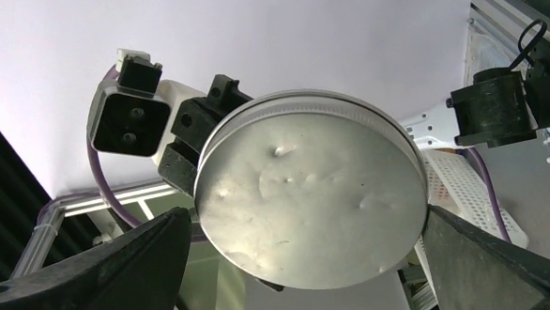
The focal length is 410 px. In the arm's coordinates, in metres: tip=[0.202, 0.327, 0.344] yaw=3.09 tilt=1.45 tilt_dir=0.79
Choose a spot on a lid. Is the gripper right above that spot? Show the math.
Lid: at (310, 203)
Going straight down, the gripper lands at: (305, 210)
Offset right in the image ≈ -0.005 m
Offset up in the image ≈ 0.011 m
Image right, in the arm's axes = (cos(yaw), sin(yaw)) = (cos(3.09), sin(3.09)) = (-0.999, 0.052)
Image up, in the arm's axes = (-sin(yaw), cos(yaw)) = (-0.052, -0.999)
Move = offset right × image right + offset up × image up = -0.005 × (-0.999, 0.052) + 0.011 × (-0.052, -0.999) = (0.004, -0.011) m
Goal = tip + move = (0.202, 0.327) + (0.004, -0.011) = (0.206, 0.316) m
Distance to move = √(0.004² + (-0.011)²) = 0.012 m
Lined up (within 0.02 m)? 0.012 < 0.02, so yes
